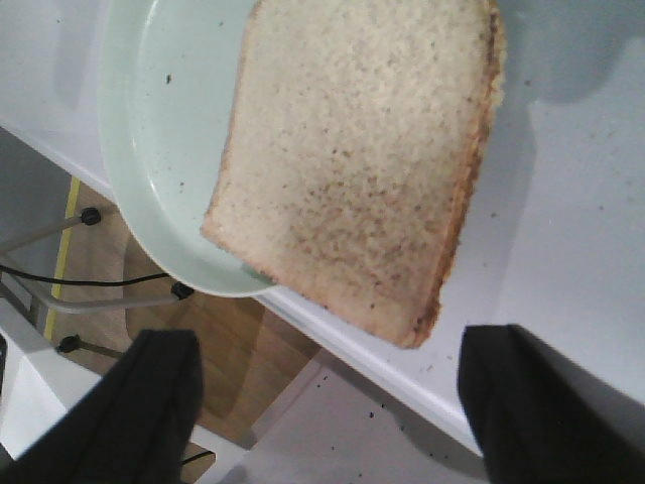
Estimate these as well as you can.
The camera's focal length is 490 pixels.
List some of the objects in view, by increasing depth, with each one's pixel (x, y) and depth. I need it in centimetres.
bread slice: [359, 129], 16.4 cm
light green plate: [167, 71], 26.0 cm

